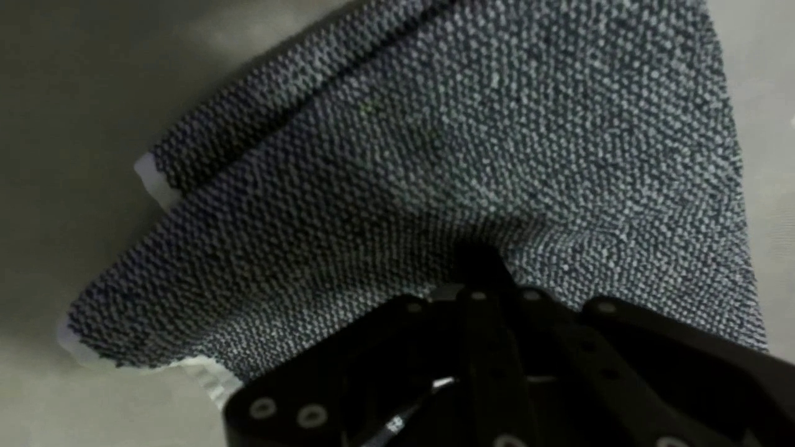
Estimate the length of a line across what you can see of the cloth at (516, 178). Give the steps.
True size ≈ 19.6 cm
Endpoints: (172, 205), (740, 161)
Size in pixels = sqrt((740 - 172)^2 + (205 - 161)^2) = 570 px
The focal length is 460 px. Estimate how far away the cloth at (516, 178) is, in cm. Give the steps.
Distance = focal length * true size / size in pixels = 460 * 19.6 / 570 = 15.8 cm
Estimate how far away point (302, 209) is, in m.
0.148
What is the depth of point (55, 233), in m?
0.176
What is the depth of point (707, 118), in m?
0.152
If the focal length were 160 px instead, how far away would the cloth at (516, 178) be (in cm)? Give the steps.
Distance = focal length * true size / size in pixels = 160 * 19.6 / 570 = 5.5 cm
